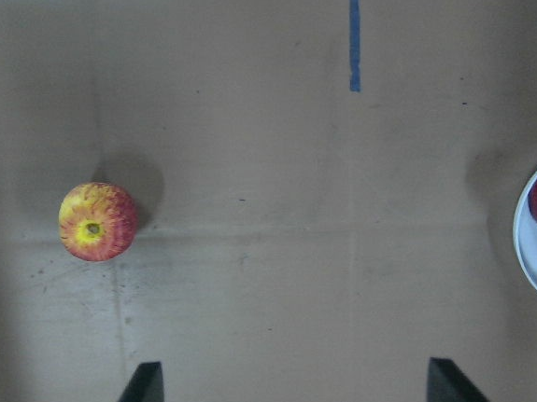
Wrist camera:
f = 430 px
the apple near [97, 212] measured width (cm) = 6
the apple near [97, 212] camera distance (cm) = 37
